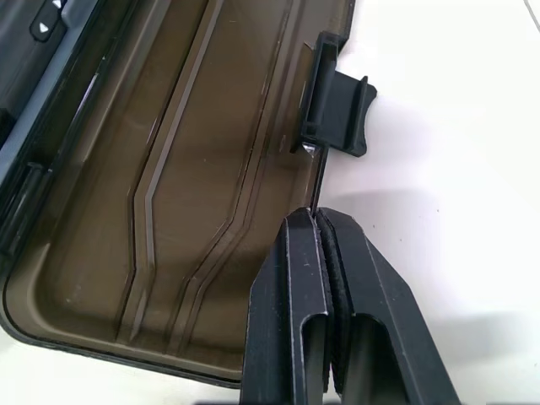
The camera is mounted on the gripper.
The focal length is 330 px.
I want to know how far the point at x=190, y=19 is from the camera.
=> Estimated at 5.2 inches.
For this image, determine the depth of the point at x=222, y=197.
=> 4.3 inches or so.
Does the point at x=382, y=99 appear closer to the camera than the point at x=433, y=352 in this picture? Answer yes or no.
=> No
